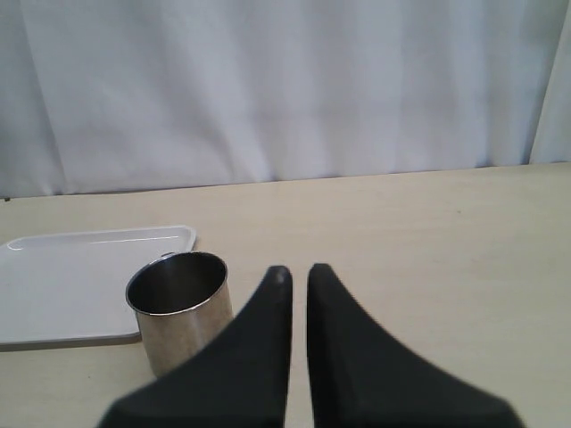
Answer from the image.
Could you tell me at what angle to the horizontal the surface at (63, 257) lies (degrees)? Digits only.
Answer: 1
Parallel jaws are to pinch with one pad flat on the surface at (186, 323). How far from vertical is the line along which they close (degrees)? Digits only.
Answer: 88
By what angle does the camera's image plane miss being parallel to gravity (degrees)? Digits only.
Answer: 28
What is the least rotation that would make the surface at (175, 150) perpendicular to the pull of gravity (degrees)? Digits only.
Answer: 89
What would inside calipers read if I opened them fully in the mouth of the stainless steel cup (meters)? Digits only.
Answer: 0.074
